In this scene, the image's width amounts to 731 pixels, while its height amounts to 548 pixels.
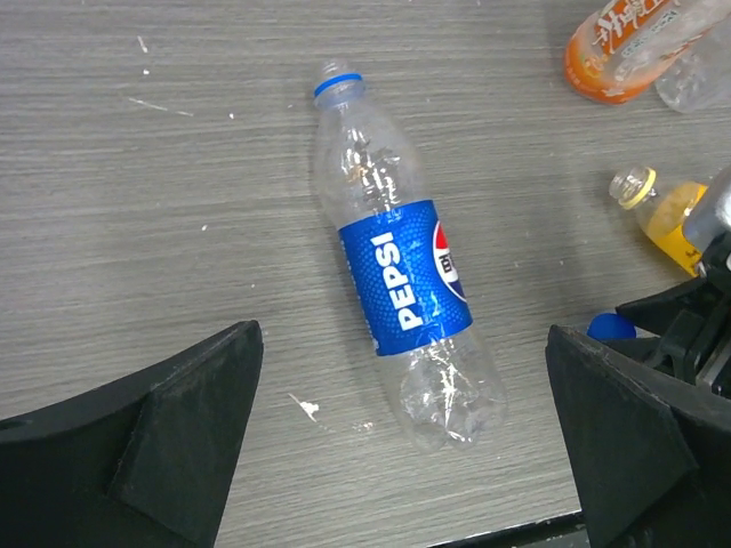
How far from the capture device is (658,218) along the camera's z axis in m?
0.316

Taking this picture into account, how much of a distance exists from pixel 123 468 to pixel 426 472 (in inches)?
10.27

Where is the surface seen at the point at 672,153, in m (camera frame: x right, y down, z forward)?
(0.235, -0.093, 0.356)

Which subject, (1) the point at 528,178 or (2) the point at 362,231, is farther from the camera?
(1) the point at 528,178

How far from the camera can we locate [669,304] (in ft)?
0.881

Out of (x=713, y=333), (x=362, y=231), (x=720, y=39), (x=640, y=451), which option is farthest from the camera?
(x=720, y=39)

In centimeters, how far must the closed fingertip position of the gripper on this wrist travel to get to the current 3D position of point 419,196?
15.0

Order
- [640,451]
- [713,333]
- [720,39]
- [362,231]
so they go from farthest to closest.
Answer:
[720,39]
[362,231]
[713,333]
[640,451]

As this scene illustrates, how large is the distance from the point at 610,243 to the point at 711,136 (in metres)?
0.129

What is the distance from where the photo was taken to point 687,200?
0.307 m

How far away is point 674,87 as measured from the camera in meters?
0.347

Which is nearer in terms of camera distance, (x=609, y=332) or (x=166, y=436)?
(x=166, y=436)

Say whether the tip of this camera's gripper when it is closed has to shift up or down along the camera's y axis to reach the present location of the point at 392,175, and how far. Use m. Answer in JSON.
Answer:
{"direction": "up", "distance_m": 0.074}

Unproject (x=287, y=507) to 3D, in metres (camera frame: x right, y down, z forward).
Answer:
(-0.046, 0.141, 0.301)

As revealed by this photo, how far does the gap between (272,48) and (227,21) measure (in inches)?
1.25

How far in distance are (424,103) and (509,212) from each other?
95 mm

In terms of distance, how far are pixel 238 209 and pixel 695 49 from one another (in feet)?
1.050

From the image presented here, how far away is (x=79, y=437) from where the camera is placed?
7.3 cm

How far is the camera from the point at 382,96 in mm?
331

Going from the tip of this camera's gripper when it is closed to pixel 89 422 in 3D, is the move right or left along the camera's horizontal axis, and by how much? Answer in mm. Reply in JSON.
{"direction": "left", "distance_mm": 53}

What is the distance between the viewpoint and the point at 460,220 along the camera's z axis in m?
0.330

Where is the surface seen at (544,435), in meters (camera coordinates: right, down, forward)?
(0.122, 0.110, 0.325)

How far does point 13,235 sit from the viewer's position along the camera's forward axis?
0.971 ft

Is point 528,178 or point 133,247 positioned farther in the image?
point 528,178

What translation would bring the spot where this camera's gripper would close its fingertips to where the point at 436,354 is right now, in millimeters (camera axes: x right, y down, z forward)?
(29, 25, 120)

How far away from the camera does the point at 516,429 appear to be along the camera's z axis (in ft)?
1.060

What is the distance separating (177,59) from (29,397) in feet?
0.705
